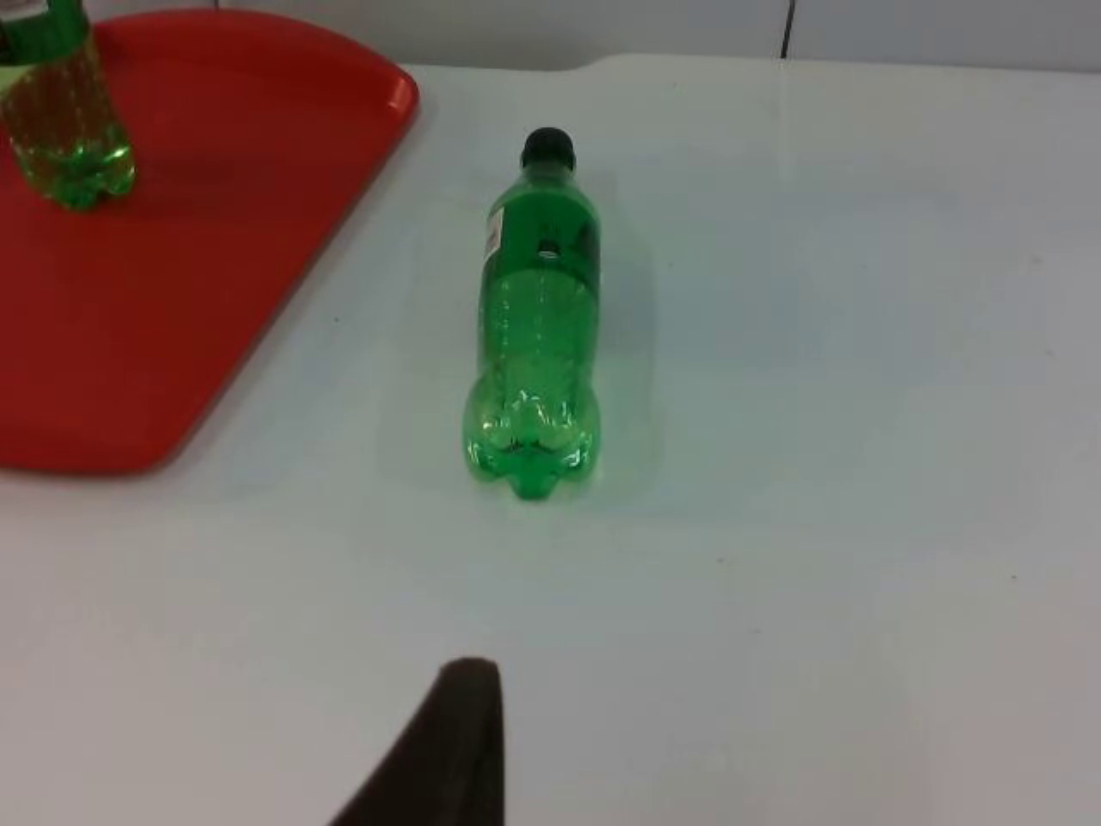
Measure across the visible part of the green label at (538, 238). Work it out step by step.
Physical size ≈ 5.7 cm
Endpoints: (489, 231), (599, 248)
Size in pixels = √((599 - 489)² + (248 - 231)²) = 111 px
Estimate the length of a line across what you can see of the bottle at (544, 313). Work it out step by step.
Physical size ≈ 5.6 cm
Endpoints: (480, 313), (597, 313)
Size in pixels = 597 - 480 = 117 px
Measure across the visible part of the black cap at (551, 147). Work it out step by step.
Physical size ≈ 2.7 cm
Endpoints: (526, 146), (574, 149)
Size in pixels = √((574 - 526)² + (149 - 146)²) = 48 px
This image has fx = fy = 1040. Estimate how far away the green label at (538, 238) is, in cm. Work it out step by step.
Distance = focal length · physical size / size in pixels = 1040 · 5.7 / 111 = 53.4 cm
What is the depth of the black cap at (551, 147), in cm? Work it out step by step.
Distance = focal length · physical size / size in pixels = 1040 · 2.7 / 48 = 58.5 cm
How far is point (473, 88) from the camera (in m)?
0.706
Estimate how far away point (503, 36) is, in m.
0.733
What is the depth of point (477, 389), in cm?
47.6
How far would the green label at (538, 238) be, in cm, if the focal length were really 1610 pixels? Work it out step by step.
Distance = focal length · physical size / size in pixels = 1610 · 5.7 / 111 = 82.7 cm
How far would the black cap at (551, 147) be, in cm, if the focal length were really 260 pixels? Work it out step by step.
Distance = focal length · physical size / size in pixels = 260 · 2.7 / 48 = 14.6 cm
